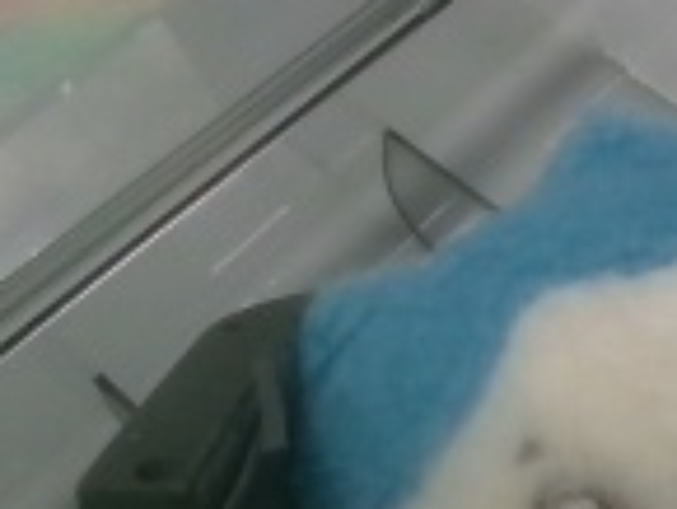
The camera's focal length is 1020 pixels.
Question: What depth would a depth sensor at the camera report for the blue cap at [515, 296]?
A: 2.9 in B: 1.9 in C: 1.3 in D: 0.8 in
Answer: A: 2.9 in

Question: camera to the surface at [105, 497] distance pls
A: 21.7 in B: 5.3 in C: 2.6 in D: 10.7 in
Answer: C: 2.6 in

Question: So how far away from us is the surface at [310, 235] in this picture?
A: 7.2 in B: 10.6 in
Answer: A: 7.2 in

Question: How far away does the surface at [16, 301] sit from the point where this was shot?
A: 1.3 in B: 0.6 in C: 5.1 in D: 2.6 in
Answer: C: 5.1 in

